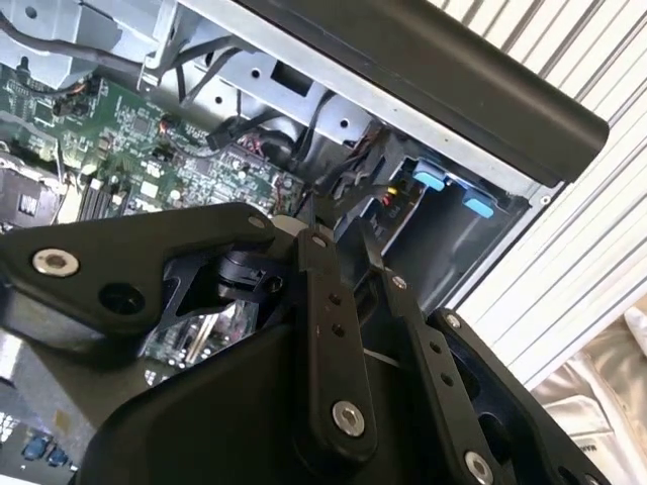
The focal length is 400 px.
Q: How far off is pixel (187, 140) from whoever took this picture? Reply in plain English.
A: The distance from the camera to pixel (187, 140) comes out to 337mm.
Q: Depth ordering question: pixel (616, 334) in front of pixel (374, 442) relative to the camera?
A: Nope
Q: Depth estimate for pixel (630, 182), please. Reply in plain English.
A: The depth at pixel (630, 182) is 369mm.
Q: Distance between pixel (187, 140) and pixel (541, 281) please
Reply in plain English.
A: The 3D distance between pixel (187, 140) and pixel (541, 281) comes to 382mm.
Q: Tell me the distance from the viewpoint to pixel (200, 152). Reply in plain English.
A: The distance from the camera to pixel (200, 152) is 341mm.
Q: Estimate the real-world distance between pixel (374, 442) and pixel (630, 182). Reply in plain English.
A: The distance of pixel (374, 442) from pixel (630, 182) is about 423mm.
